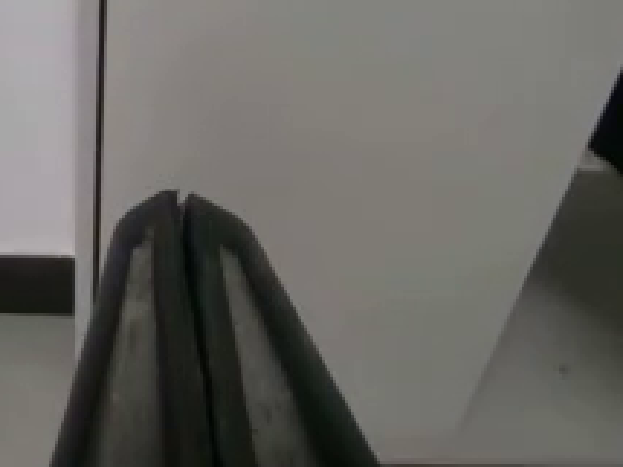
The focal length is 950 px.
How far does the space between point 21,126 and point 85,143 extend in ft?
1.073

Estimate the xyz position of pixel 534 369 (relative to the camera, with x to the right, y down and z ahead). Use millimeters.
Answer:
(150, 96, 710)

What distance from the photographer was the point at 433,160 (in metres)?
0.463

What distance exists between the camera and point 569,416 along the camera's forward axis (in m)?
0.686

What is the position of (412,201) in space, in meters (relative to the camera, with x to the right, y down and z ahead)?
(0.045, -0.015, 0.477)

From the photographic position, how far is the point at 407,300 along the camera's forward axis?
52.3 cm

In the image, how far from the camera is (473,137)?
0.458m

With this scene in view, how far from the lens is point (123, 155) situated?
16.45 inches

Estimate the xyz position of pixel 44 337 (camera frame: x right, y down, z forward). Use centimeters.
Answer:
(-23.0, 9.0, 79.4)

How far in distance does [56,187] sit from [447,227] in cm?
37.3

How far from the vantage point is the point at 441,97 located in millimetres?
439

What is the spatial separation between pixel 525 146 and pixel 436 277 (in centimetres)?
8.5

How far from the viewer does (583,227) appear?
82.8cm

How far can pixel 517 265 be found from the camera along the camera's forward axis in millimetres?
522

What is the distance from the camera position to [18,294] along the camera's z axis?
2.618 ft
